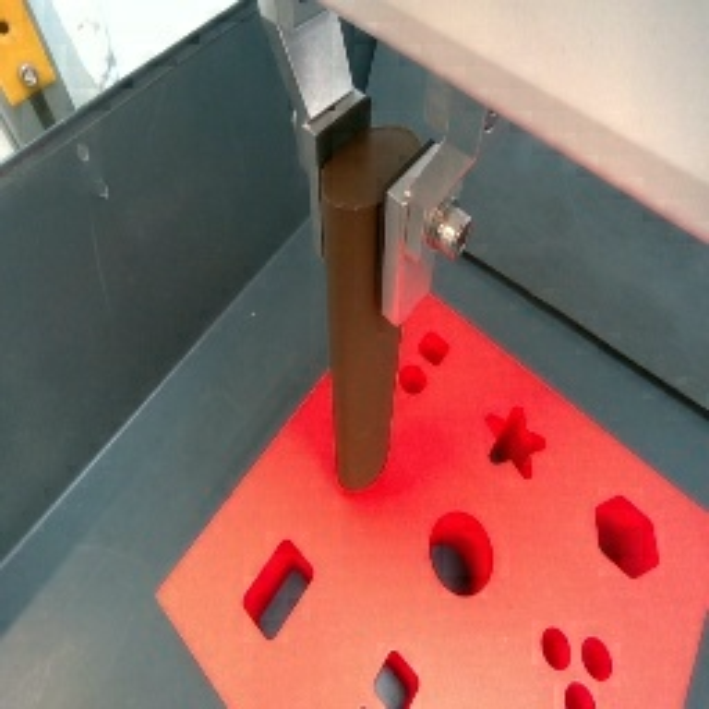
distance from camera to the point at 217,26?
=> approximately 30 centimetres
Distance to the point at 618,325 exceeds distance to the point at 92,40 by how much?
=> approximately 6 centimetres
what's the real distance the point at 217,26 to the point at 516,153
=> approximately 25 centimetres
17 centimetres — is the point at 516,153 closer than that to the camera?
=> no
farther from camera: the point at 560,641 than the point at 289,577?
=> no
